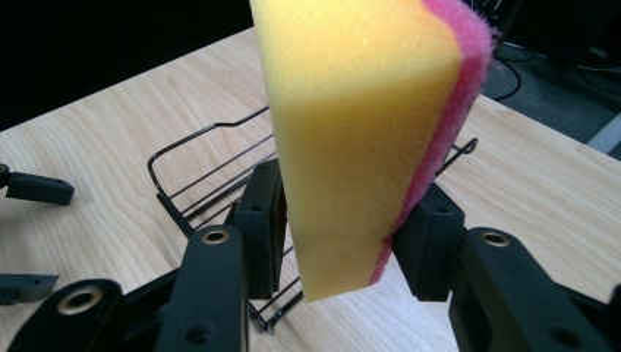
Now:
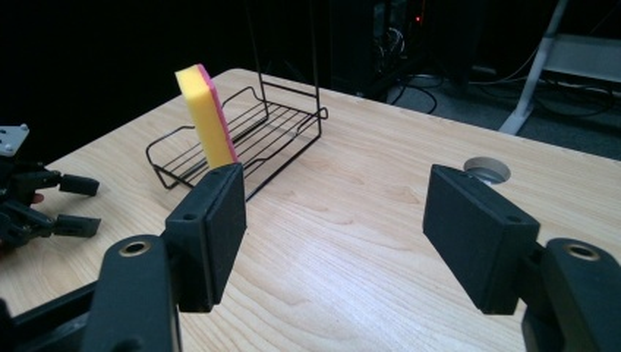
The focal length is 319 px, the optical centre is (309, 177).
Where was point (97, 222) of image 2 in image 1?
[50, 281]
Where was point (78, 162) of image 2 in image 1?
[59, 129]
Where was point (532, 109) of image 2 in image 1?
out of view
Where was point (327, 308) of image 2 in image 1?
out of view
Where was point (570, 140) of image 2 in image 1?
out of view
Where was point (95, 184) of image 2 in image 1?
[69, 189]
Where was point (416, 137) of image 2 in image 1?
[617, 214]
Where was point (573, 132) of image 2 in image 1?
out of view
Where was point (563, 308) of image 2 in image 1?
on the gripper
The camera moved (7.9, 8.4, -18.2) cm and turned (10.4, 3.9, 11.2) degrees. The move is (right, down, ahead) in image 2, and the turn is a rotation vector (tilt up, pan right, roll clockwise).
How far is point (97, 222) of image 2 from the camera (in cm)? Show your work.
In image 1: (50, 281)
Lens distortion: small
Corrected for the turn = (50, 281) rotated by (-10.4, -3.9, -11.2) degrees = (19, 420)
Parallax in y = 420 - 222 = 198 px
Pixels from centre = 420 - 177 = 243 px
Depth = (focal length × move down - pixels from centre × move ahead) / parallax = (319 × 8.4 - 243 × (-18.2)) / 198 = (2679.6 - (-4422.6)) / 198 = 7102.2 / 198 = 35.9 cm
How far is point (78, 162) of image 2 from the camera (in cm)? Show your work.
In image 1: (59, 129)
Lens distortion: small
Corrected for the turn = (59, 129) rotated by (-10.4, -3.9, -11.2) degrees = (22, 240)
Parallax in y = 240 - 162 = 78 px
Pixels from centre = 240 - 177 = 63 px
Depth = (focal length × move down - pixels from centre × move ahead) / parallax = (319 × 8.4 - 63 × (-18.2)) / 78 = (2679.6 - (-1146.6)) / 78 = 3826.2 / 78 = 49.1 cm
